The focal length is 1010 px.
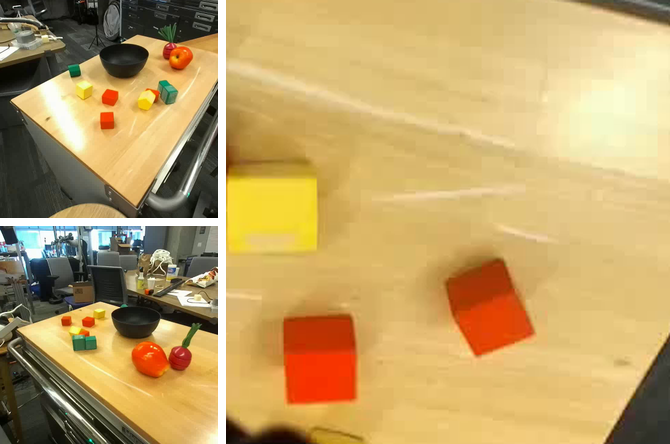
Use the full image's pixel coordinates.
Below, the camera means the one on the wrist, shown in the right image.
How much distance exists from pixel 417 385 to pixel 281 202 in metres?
0.165

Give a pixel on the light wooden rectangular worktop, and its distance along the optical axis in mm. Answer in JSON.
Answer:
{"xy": [617, 191], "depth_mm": 504}

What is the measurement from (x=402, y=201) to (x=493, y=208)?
0.147 ft

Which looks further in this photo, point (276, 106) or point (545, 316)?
point (545, 316)

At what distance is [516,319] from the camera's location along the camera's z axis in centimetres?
50.4

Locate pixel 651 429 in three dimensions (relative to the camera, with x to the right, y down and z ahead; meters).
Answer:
(0.395, 0.410, 2.040)

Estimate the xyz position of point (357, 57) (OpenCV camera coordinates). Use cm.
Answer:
(-4.0, -7.2, 44.2)

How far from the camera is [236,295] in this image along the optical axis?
504 millimetres

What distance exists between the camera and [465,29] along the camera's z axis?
44.3 centimetres

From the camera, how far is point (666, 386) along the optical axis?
77.69 inches

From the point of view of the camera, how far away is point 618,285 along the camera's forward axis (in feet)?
1.761

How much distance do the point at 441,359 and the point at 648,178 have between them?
0.147 m

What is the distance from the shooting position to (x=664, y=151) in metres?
0.494

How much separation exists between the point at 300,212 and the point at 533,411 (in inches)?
8.37

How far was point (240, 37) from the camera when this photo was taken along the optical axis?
429 mm

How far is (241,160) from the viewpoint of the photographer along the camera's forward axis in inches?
18.15

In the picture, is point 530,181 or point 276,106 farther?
point 530,181
